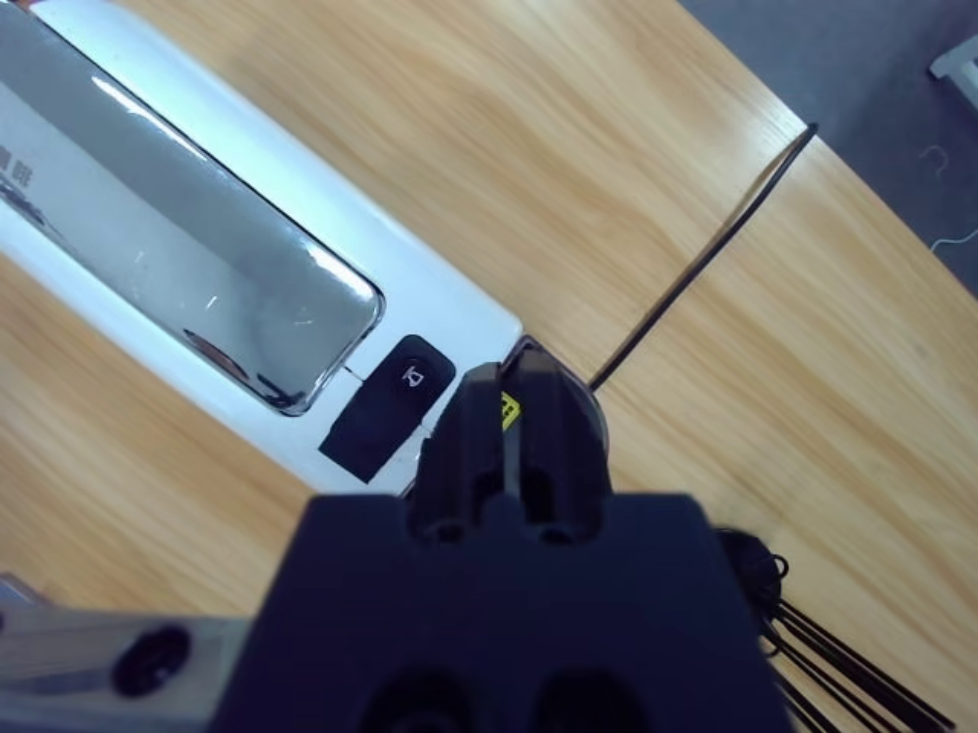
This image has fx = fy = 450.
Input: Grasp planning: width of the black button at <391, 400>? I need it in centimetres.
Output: Around 2.1 centimetres
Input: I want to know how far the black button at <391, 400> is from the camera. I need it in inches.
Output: Around 5.6 inches
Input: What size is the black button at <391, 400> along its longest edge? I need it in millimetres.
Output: Around 48 millimetres
